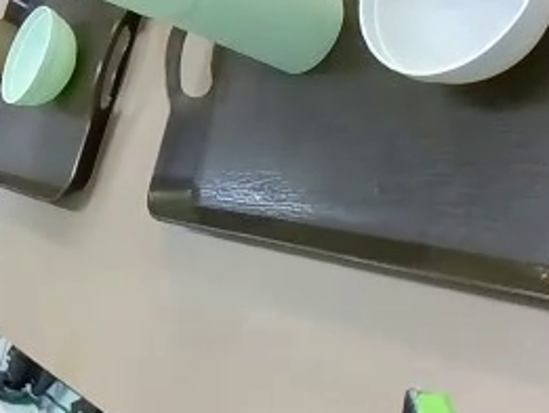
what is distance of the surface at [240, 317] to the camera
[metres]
about 0.501 metres

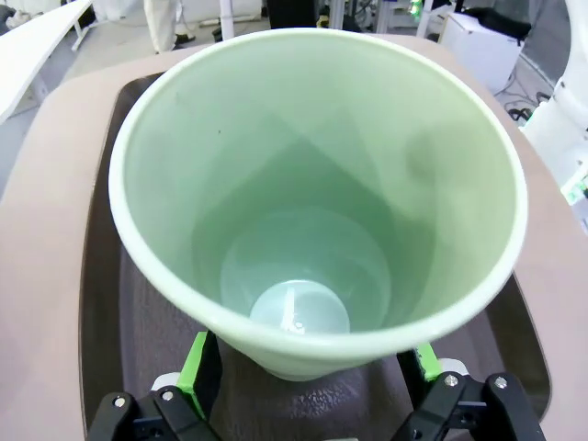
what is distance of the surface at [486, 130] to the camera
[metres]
about 0.069 metres

